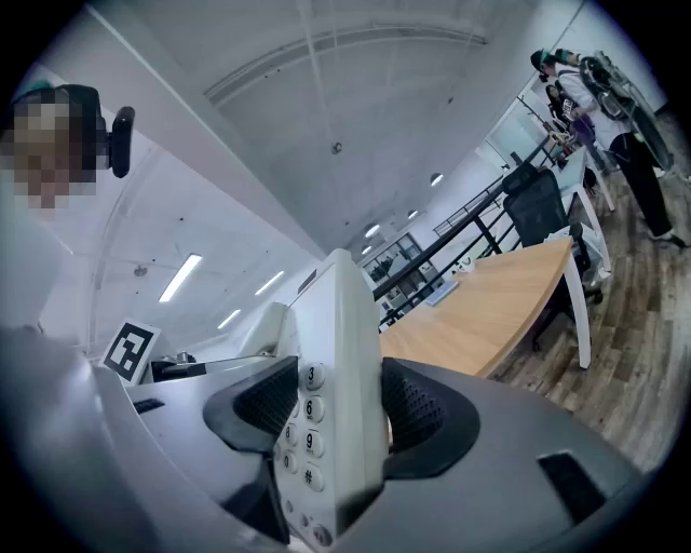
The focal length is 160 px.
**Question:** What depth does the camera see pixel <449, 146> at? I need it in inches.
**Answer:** Somewhere near 143.5 inches.

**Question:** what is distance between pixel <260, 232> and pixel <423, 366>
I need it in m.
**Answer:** Roughly 4.373 meters.

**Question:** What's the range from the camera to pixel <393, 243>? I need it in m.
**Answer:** Somewhere near 7.040 meters.

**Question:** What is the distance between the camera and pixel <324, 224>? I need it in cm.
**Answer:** 443.0 centimeters from the camera.

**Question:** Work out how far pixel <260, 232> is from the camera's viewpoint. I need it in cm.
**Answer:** I'd estimate 372.8 centimeters.

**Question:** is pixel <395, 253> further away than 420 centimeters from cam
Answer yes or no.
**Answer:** yes

